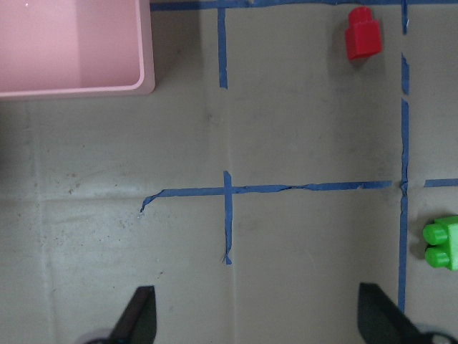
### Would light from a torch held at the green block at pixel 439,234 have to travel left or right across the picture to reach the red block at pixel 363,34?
left

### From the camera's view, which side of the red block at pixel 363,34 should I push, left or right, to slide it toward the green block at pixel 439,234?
left

